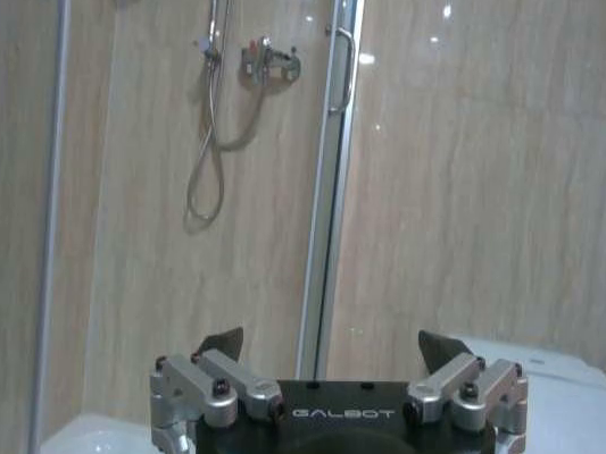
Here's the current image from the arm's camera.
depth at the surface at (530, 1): 122 centimeters
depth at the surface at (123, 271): 130 centimeters
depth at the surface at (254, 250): 127 centimeters
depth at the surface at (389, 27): 125 centimeters
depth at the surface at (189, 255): 128 centimeters
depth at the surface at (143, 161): 129 centimeters
